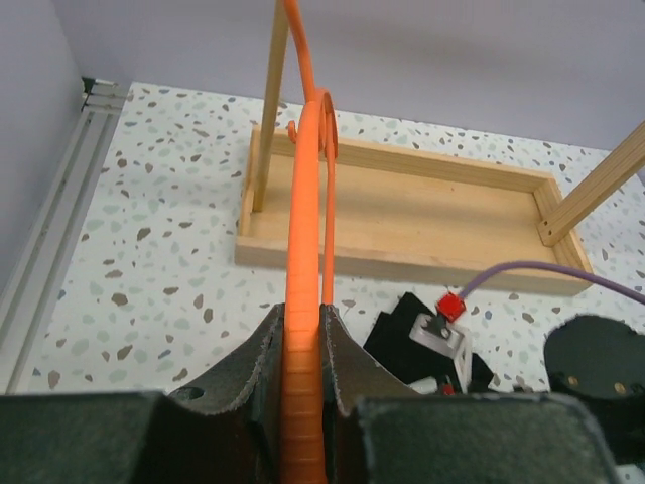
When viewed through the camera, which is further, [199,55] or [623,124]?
[623,124]

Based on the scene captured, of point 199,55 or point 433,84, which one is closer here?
point 199,55

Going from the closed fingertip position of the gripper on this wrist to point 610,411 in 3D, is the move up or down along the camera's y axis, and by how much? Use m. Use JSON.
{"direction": "down", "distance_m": 0.071}

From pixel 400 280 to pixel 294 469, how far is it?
1.714ft

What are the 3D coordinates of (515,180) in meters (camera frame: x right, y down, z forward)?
(0.355, -0.122, 0.743)

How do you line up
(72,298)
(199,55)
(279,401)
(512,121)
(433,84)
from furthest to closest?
(512,121), (433,84), (199,55), (72,298), (279,401)

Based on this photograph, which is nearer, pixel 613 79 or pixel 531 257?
pixel 531 257

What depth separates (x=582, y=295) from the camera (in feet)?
2.198

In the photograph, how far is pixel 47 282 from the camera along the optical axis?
496 mm

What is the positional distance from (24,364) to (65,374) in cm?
4.6

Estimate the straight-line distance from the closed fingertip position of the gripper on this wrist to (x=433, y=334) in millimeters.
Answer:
207

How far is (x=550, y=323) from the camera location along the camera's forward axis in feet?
2.052

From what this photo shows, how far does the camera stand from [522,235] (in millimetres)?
708

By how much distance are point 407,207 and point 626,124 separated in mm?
596

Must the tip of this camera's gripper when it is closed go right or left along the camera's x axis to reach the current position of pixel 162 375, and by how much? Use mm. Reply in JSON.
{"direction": "left", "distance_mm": 189}

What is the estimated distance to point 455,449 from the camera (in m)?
0.031

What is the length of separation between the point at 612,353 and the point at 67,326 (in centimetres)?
54.2

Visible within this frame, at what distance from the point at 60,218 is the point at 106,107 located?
24.3 centimetres

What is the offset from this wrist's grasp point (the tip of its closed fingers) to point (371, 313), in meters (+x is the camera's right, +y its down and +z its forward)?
(0.069, 0.073, 0.419)

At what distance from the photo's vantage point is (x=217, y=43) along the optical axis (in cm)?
66.6

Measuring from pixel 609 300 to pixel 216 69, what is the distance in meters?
0.808

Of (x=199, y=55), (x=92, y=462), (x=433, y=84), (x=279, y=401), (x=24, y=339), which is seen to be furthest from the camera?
(x=433, y=84)

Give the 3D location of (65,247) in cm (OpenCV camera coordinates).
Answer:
(-35.7, 0.3, 52.6)

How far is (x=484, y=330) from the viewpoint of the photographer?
59.3 cm

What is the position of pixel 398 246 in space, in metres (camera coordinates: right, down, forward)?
(0.112, 0.002, 0.633)

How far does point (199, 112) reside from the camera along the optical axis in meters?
0.706

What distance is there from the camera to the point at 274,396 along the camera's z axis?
0.093 meters
